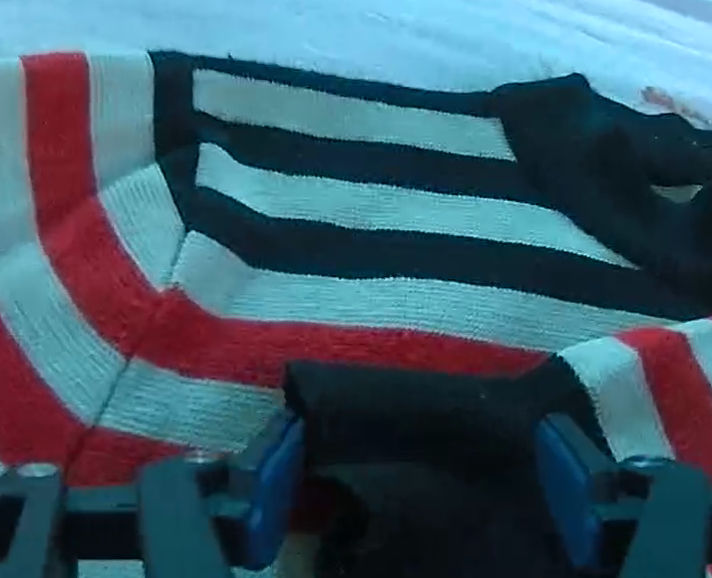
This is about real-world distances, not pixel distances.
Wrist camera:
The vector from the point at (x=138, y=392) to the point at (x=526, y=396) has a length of 3.5 in.
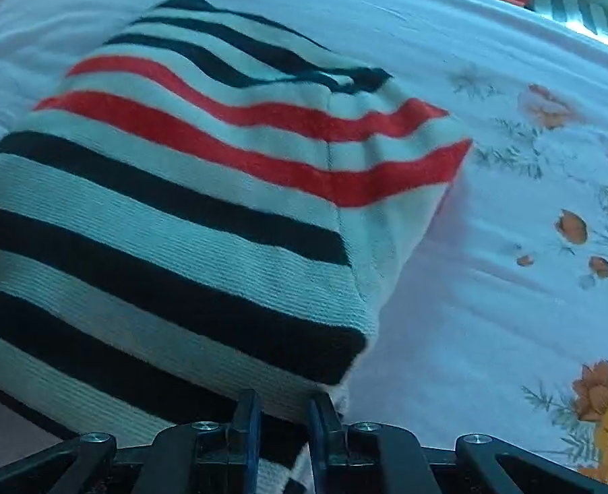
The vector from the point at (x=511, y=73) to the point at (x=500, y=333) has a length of 9.3 in.
